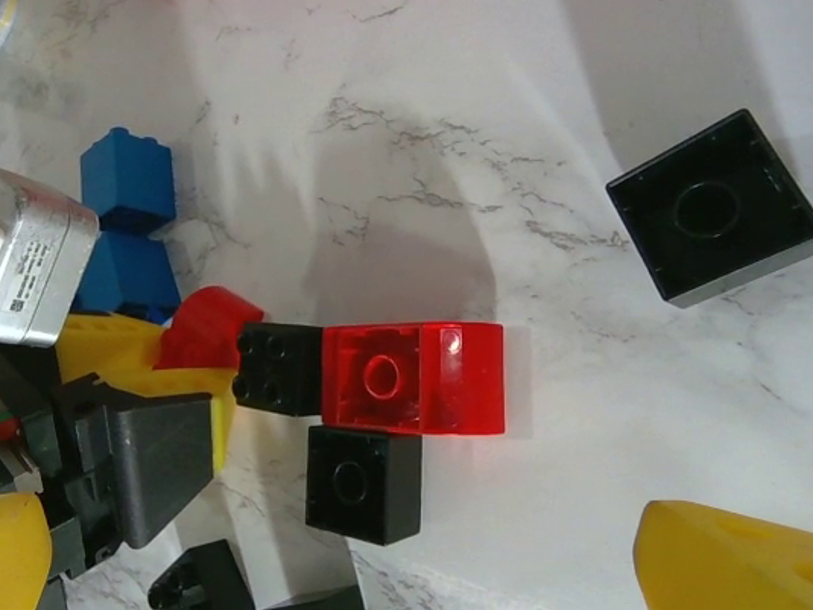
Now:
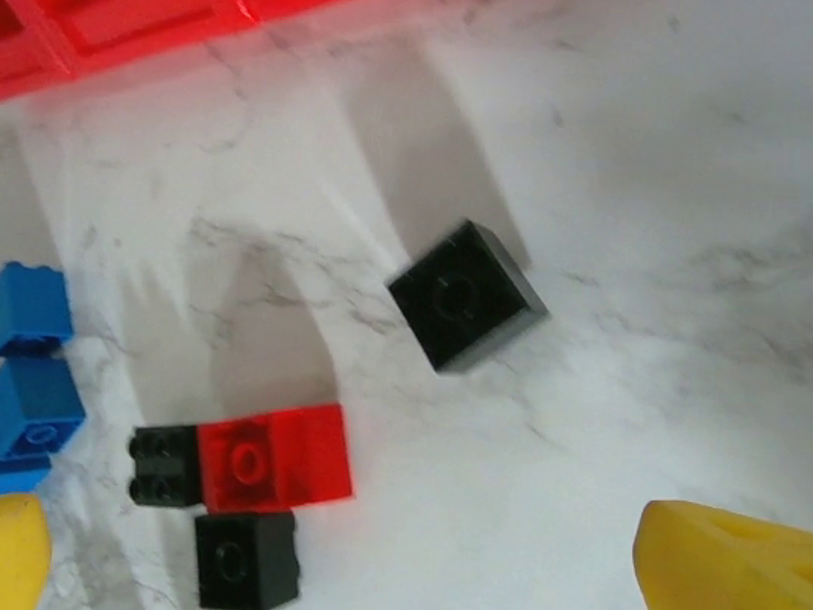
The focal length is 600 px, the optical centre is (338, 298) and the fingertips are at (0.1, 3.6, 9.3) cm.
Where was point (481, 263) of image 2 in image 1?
[754, 171]
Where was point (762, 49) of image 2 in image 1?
out of view
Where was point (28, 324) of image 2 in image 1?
[130, 197]
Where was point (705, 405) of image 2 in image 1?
out of view
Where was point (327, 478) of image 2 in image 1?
[479, 407]
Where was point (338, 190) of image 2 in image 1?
[527, 75]
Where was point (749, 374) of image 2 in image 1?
out of view
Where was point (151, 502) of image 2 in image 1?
[259, 404]
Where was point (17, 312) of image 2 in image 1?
[120, 182]
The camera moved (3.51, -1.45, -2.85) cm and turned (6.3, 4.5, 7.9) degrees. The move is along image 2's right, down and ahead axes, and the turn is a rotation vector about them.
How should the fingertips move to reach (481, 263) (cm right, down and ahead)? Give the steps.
Match in image 1: (754, 171)
Lens distortion: small
Corrected for the turn = (754, 171) rotated by (-6.3, -4.5, -7.9) degrees = (665, 194)
Parallax in x = 665 - 481 = 184 px
Pixels from centre = 665 - 338 = 327 px
Depth = (focal length * move right - pixels from centre * move ahead) / parallax = (600 * 3.51 - 327 * (-2.85)) / 184 = (2106 - (-931.95)) / 184 = 3037.95 / 184 = 16.5 cm
Right of the camera = (x - centre x) * depth / focal length = (481 - 338) * 16.5 / 600 = 3.9 cm
Down from the camera = (y - centre y) * depth / focal length = (263 - 298) * 16.5 / 600 = -1.0 cm
Offset = (right, down, depth) - fingertips = (3.9, -1.0, 16.5) - (0.1, 3.6, 9.3) = (3.8, -4.6, 7.2) cm
If I closed now, would that point be between the fingertips? no
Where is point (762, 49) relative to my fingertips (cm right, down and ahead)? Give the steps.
Match in image 1: out of view, so can't triangulate
Estimated depth ≈ 14.8 cm
Right of the camera ≈ 10.6 cm
Down from the camera ≈ -6.2 cm
Offset = (right, down, depth) - fingertips = (10.6, -6.2, 14.8) - (0.1, 3.6, 9.3) = (10.5, -9.8, 5.5) cm
If I closed now, would that point be between the fingertips? no
